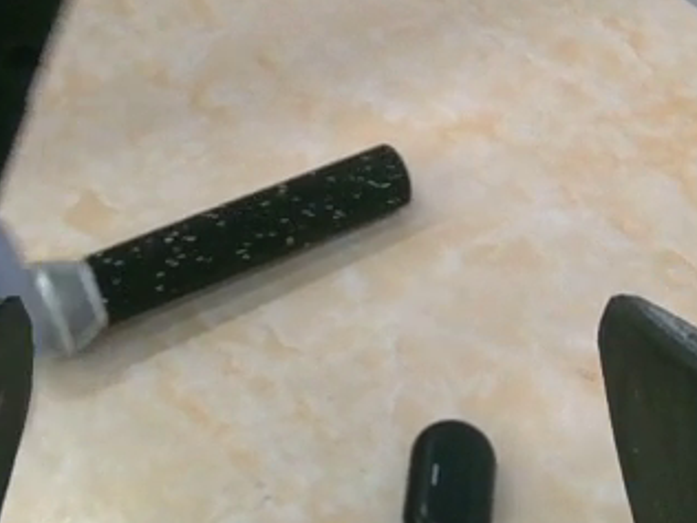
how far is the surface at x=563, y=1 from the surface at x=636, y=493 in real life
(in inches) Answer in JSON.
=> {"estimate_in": 24.5}
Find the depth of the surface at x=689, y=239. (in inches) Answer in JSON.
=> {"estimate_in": 21.8}
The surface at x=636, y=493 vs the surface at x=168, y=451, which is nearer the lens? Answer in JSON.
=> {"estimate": "surface at x=636, y=493"}
